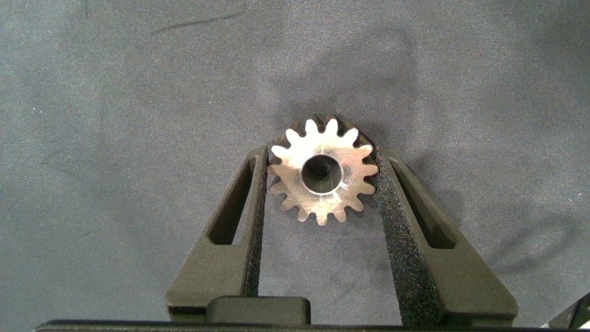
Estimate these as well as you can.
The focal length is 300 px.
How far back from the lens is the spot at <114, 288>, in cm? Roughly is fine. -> Roughly 16 centimeters.
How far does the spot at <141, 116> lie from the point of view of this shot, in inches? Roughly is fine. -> It's about 5 inches away.
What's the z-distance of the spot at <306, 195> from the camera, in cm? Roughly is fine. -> It's 12 centimeters away.
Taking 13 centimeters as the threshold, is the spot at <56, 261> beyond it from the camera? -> yes
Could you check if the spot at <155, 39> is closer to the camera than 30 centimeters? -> yes
